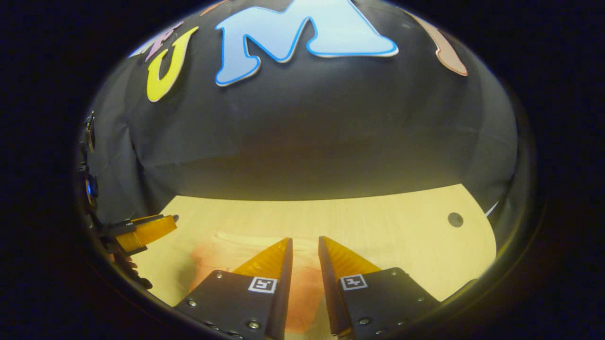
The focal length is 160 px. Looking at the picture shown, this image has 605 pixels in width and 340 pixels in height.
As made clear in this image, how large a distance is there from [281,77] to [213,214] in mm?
417

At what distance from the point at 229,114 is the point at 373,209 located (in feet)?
1.276

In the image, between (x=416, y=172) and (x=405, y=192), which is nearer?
(x=416, y=172)

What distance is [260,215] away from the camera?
0.355m

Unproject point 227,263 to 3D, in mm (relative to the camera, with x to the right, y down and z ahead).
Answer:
(-150, 202, 223)

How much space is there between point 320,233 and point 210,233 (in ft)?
0.884

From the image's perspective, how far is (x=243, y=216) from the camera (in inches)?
14.03

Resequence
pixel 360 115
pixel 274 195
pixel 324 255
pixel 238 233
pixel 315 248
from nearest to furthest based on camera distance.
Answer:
pixel 324 255
pixel 360 115
pixel 315 248
pixel 238 233
pixel 274 195

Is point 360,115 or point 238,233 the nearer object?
point 360,115

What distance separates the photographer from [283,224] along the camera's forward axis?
321 mm

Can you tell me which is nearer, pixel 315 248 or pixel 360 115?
pixel 360 115

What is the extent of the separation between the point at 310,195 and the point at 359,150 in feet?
0.543

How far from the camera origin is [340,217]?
1.039ft

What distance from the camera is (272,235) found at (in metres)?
0.295

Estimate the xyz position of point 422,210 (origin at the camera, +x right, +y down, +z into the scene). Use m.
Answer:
(0.286, 0.100, 0.271)

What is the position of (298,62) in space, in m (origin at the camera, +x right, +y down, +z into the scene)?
(-0.007, -0.205, 0.183)

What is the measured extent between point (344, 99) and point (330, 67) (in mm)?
67

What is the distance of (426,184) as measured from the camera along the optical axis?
0.292m

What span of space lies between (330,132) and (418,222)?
0.288 m

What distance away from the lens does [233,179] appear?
350mm

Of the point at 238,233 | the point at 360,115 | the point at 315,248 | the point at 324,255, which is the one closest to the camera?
the point at 324,255

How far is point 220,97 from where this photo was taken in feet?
0.764

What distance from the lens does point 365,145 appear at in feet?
0.839
